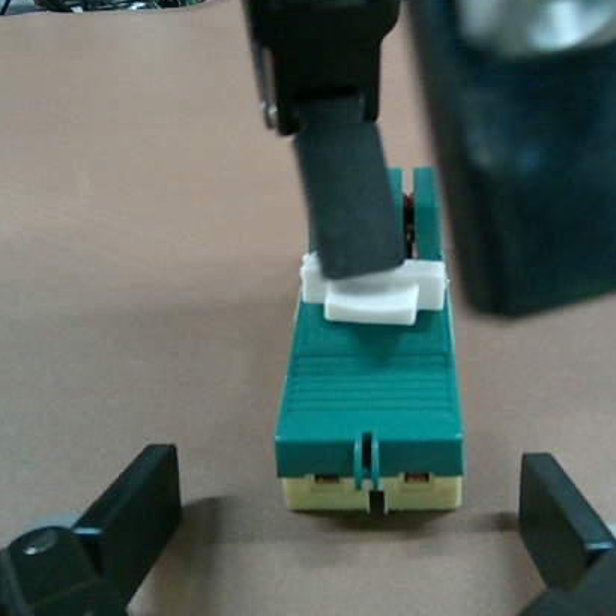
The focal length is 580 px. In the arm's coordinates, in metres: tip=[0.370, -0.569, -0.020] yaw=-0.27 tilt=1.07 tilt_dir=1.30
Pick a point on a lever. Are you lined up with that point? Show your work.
Lever: pixel (373, 298)
Going straight down, the gripper lands at: (351, 482)
Error right in the image ~ 0.008 m
Error up in the image ~ 0.021 m
Image right, in the arm's axes = (cos(yaw), sin(yaw)) = (cos(-0.27), sin(-0.27)) = (0.964, -0.267)
Image up, in the arm's axes = (-sin(yaw), cos(yaw)) = (0.267, 0.964)
Move = error right * image right + error up * image up = 0.008 * (0.964, -0.267) + 0.021 * (0.267, 0.964) = (0.013, 0.018) m
Target = tip + move = (0.370, -0.569) + (0.013, 0.018) = (0.383, -0.551) m
Distance to move = sqrt(0.013**2 + 0.018**2) = 0.022 m
Lined up (within 0.02 m)? 0.022 >= 0.02, so no
